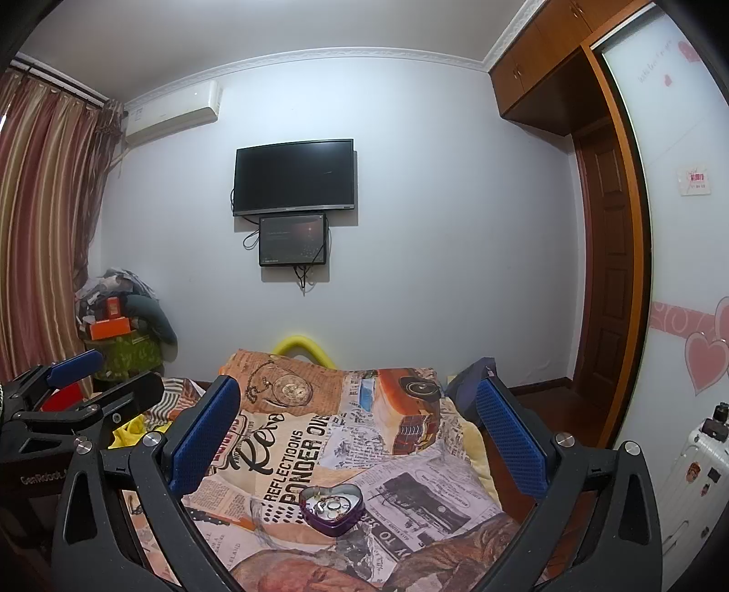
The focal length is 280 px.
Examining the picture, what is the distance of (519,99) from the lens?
1.212 meters

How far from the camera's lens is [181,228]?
1.578 m

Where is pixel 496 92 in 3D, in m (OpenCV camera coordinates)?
(1.030, -1.523, 1.431)

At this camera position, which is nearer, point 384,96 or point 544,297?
point 384,96

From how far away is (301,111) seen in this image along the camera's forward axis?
58.85 inches

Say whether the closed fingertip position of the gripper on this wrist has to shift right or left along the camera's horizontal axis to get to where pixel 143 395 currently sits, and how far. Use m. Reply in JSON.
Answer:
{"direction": "left", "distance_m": 0.112}

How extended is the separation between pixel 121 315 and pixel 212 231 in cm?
79.9

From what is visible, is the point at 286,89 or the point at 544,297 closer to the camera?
the point at 286,89

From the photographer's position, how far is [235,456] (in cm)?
46.0

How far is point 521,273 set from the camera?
165.5 centimetres

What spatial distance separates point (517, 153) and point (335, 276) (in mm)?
1552

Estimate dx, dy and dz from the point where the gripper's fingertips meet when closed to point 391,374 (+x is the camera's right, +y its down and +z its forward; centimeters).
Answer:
(12.9, 23.0, 86.9)

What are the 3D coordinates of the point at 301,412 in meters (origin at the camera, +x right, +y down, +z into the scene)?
(-0.149, 0.308, 0.728)

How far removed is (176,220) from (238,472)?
68.46 inches

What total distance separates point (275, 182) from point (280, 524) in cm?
159.8

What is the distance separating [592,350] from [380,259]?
5.583ft

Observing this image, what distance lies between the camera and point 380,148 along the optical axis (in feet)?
5.054

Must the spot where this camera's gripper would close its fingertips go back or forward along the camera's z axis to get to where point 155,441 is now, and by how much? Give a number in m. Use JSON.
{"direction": "back", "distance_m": 0.064}

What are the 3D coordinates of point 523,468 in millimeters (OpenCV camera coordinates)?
(55, 55, 68)

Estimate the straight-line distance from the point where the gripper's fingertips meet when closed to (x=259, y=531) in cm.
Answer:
36.5

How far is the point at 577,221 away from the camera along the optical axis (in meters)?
1.604

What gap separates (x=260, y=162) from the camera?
1.471 metres

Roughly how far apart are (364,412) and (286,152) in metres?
1.451

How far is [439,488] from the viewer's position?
393mm
